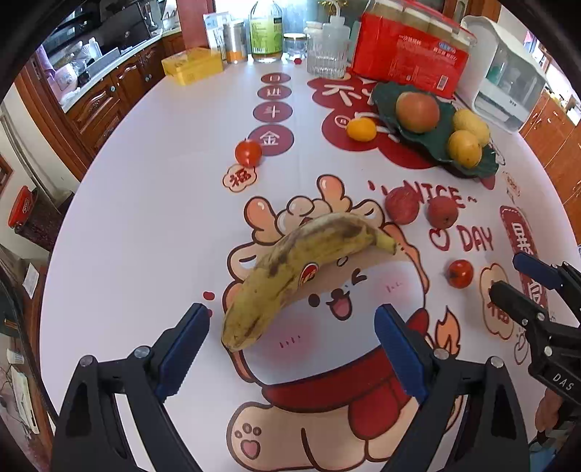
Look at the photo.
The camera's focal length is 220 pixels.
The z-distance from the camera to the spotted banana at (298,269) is 14.3 centimeters.
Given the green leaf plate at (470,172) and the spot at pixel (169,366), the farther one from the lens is the green leaf plate at (470,172).
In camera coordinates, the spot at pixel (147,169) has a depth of 22.7 centimeters.
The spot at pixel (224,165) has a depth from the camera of 22.3 centimeters.
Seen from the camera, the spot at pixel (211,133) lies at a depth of 24.9 centimeters.
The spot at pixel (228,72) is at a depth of 34.8 centimeters.
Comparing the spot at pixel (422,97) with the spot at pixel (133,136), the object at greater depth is the spot at pixel (133,136).
